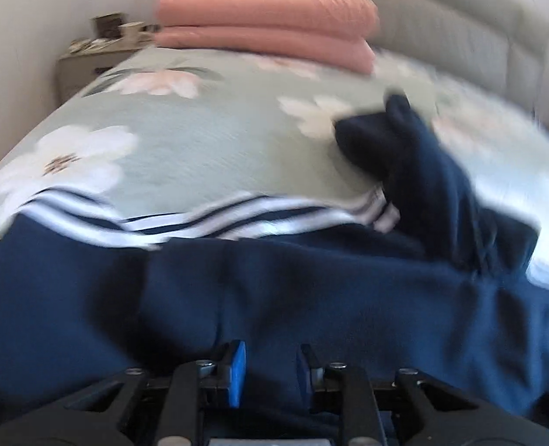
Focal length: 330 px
What's farther from the viewpoint: pixel (59, 76) or pixel (296, 75)? pixel (59, 76)
From this vantage point, how far off is pixel (268, 171)? approx. 30.3 centimetres
depth from camera for pixel (154, 54) approx. 60.8 centimetres
I need to know: is pixel (64, 90) nearer the camera than pixel (68, 112) is? Answer yes or no. no
Now find how far pixel (64, 90) is from pixel (455, 260). approx. 164.4 centimetres
If I drew a straight line from pixel (268, 171) to pixel (59, 76), how long would it be? approx. 146.9 centimetres
